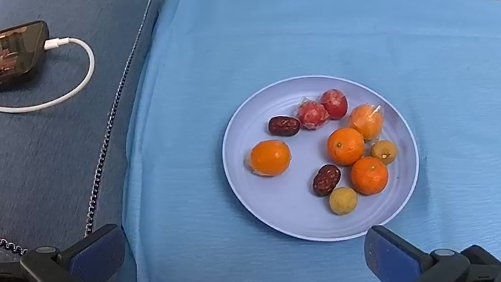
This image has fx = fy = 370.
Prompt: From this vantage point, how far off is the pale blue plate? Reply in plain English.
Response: From where the picture was taken, the pale blue plate is about 34.5cm away.

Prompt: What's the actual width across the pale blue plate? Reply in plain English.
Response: Edge to edge, the pale blue plate spans 19.5cm.

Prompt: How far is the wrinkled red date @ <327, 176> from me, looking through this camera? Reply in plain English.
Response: The distance between the camera and the wrinkled red date @ <327, 176> comes out to 33.8cm.

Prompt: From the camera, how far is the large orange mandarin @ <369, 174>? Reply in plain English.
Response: Judging by eye, the large orange mandarin @ <369, 174> is 32.9cm from the camera.

